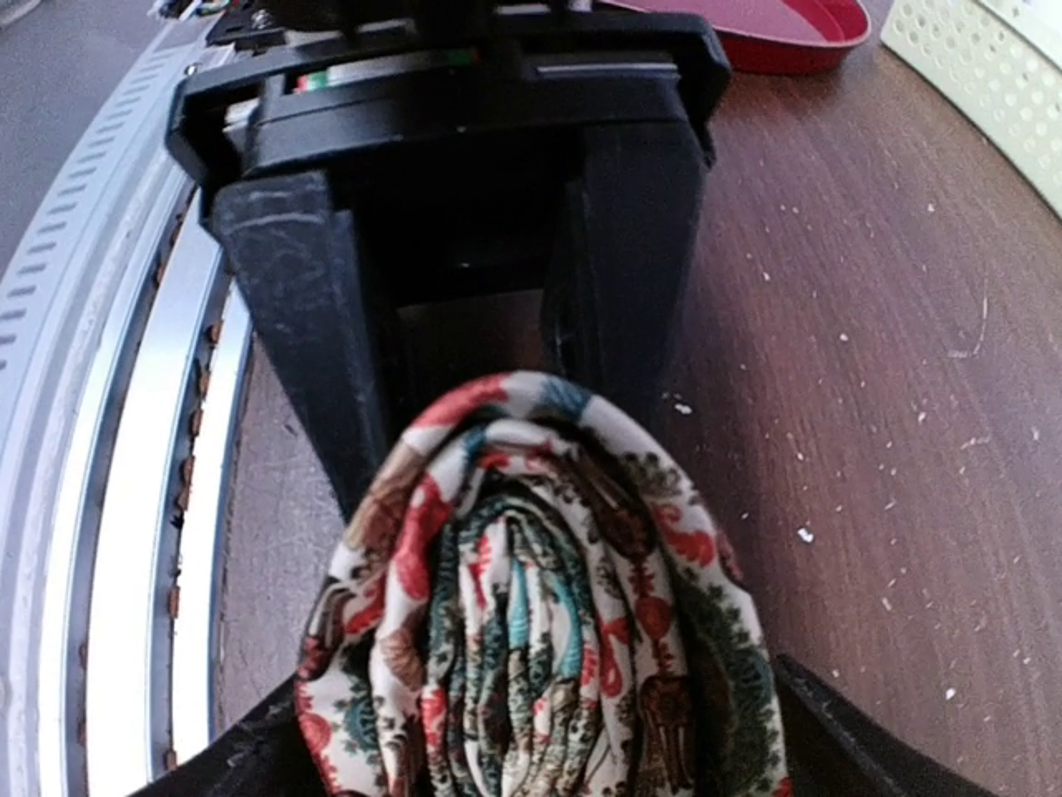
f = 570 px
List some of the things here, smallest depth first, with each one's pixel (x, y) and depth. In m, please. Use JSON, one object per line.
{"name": "silver metal rail", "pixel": [135, 568], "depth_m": 0.118}
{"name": "silver metal rail", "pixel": [201, 543], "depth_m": 0.125}
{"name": "red tray", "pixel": [785, 37], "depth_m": 0.289}

